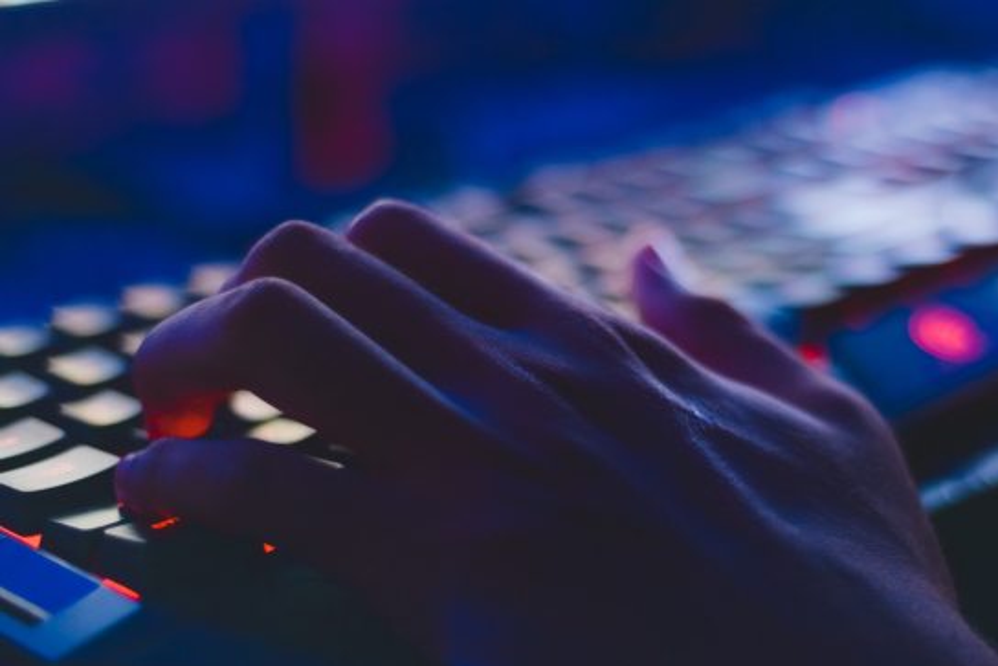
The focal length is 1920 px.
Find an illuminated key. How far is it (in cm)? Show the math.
Location: (105, 419)
Opposite edges: (61, 413), (138, 422)
Size in the image = √((138 - 61)² + (422 - 413)²) = 78 px
Physical size ≈ 1.4 cm
Distance = focal length × physical size / size in the image = 1920 × 1.4 / 78 = 34.5 cm
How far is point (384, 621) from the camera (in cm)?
31.4
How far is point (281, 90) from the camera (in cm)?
44.8
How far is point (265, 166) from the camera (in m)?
0.451
